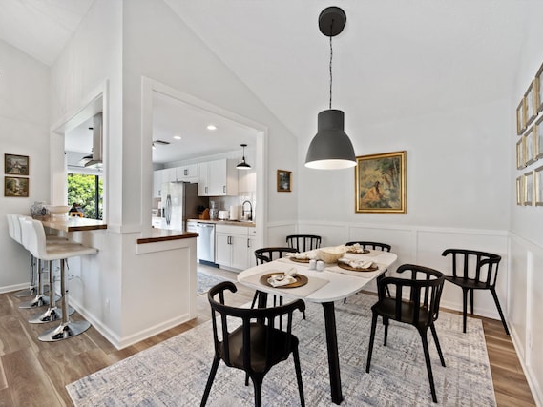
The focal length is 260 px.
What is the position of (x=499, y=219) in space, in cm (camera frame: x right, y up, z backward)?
(247, -18, -270)

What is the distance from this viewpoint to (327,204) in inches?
159

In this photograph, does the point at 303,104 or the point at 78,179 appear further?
the point at 78,179

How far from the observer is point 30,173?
3854mm

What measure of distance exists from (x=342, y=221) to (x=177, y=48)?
3032 millimetres

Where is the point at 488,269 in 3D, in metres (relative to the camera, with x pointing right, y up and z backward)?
(2.16, -0.66, -2.48)

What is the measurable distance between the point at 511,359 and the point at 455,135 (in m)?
2.27

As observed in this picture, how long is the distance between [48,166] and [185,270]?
3.09 metres

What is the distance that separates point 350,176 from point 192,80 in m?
2.45

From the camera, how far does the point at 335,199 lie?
155 inches

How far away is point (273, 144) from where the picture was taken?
12.9ft

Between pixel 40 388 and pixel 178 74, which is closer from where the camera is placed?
pixel 40 388

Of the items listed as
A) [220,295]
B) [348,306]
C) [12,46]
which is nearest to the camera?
[220,295]

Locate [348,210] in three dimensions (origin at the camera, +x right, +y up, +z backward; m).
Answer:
(1.17, -0.10, -3.81)

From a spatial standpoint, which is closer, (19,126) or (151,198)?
(151,198)

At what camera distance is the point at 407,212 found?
10.8 feet

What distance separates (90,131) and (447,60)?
538cm

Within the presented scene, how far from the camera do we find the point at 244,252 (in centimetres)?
439

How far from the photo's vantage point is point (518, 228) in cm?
222

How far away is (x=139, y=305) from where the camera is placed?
2.35 m

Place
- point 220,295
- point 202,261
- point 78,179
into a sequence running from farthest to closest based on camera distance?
point 78,179 → point 202,261 → point 220,295

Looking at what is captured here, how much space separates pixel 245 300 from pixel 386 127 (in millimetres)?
2972

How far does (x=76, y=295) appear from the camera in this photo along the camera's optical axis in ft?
9.89
